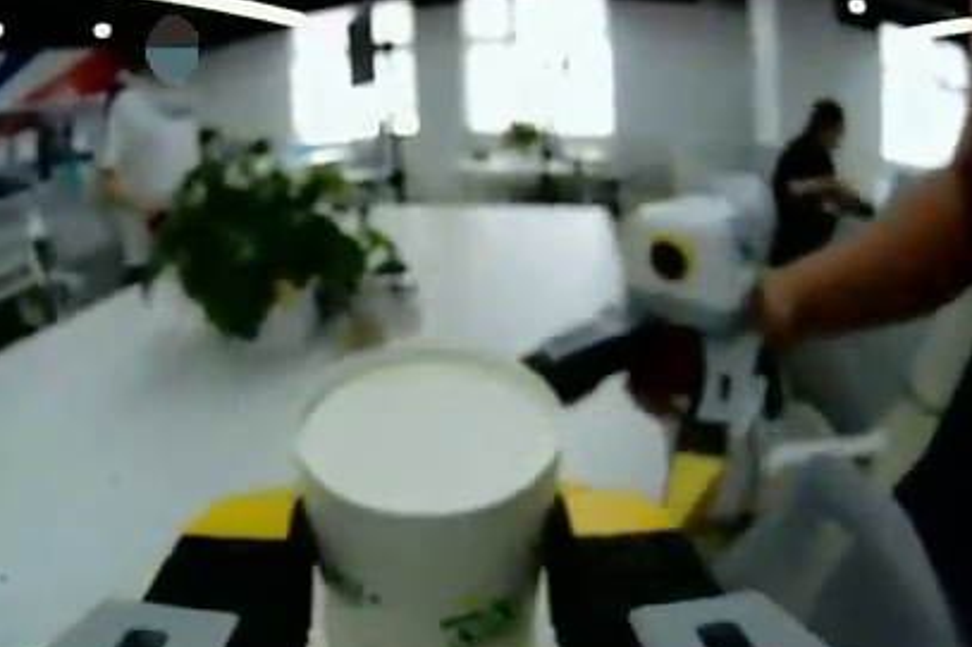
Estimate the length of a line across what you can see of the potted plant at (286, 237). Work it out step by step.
True span ≈ 29.5 cm
Endpoints: (230, 335), (327, 168)
Apparent span = √((327 - 230)² + (335 - 168)²) = 193 px
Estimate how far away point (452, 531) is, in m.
0.072
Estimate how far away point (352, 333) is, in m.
0.791
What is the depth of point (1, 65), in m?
3.754
